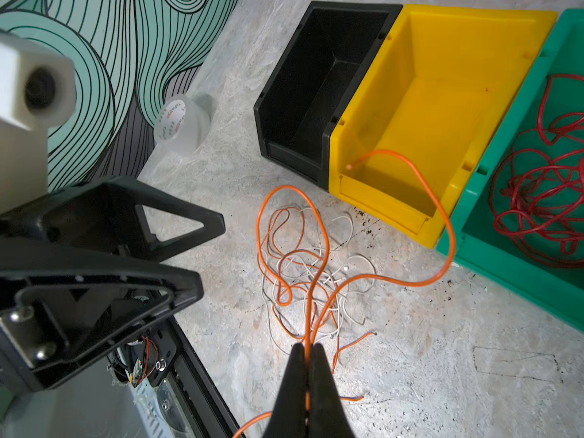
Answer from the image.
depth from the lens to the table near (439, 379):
8.4 inches.
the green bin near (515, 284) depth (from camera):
6.9 inches.
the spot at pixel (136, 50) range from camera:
19.9 inches.
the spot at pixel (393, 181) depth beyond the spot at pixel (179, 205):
3.7 inches.
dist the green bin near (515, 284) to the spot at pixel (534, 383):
3.1 inches.
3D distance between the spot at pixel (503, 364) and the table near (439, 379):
2.1 inches.
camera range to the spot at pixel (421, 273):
9.4 inches.
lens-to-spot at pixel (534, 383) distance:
7.2 inches.
